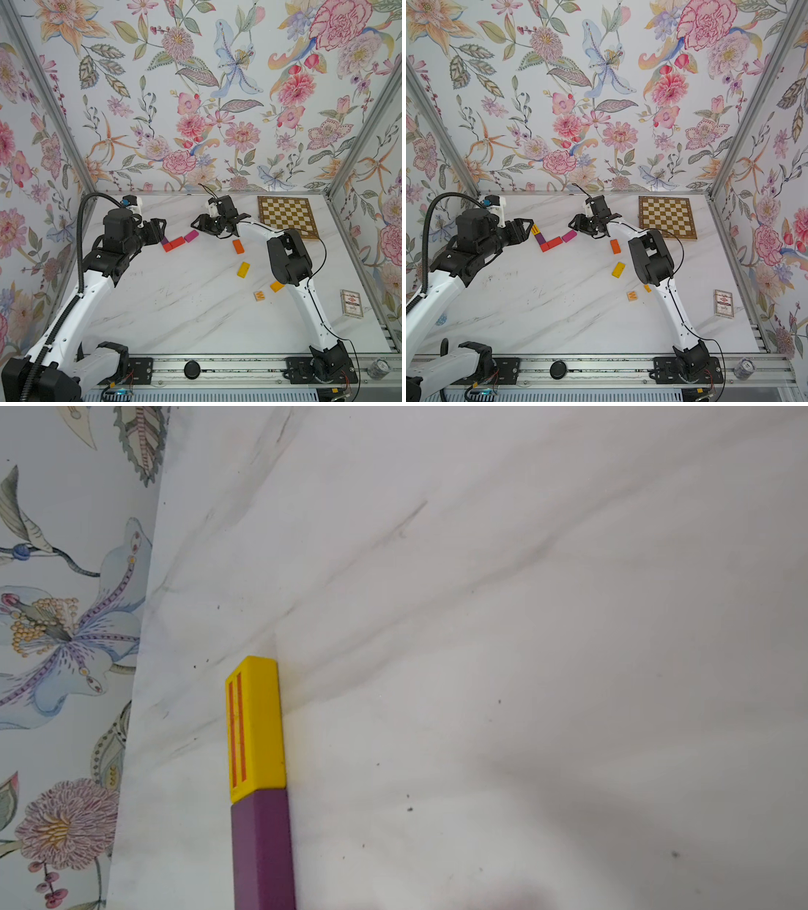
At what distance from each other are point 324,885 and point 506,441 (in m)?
0.155

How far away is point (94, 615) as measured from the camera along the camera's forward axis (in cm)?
52.2

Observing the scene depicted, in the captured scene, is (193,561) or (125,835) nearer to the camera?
(193,561)

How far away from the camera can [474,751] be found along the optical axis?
0.132 meters

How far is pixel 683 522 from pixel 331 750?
0.466ft

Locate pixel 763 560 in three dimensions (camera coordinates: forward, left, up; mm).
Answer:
(80, -64, 16)

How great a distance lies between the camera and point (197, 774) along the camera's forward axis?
1.054 feet

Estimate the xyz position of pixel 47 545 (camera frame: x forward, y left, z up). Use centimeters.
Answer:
(49.7, 31.1, 9.0)

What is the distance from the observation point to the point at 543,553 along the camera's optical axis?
0.121 m

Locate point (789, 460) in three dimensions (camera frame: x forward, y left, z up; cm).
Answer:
(7.9, -6.7, 3.2)

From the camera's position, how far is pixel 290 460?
254 millimetres

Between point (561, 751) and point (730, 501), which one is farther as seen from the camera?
point (561, 751)

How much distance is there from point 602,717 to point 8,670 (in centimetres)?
55.5

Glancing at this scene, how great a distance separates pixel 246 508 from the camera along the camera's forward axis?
297mm

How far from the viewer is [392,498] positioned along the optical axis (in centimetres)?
17.9

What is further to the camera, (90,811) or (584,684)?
(90,811)

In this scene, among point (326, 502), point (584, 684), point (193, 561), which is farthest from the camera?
point (193, 561)

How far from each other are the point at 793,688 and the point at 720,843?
2.8cm

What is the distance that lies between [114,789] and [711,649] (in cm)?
60.1

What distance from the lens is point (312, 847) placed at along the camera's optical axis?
19.6 centimetres

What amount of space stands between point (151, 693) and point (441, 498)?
1.154 ft

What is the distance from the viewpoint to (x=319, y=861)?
191 mm

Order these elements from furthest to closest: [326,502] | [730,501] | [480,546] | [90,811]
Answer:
[90,811] → [326,502] → [480,546] → [730,501]
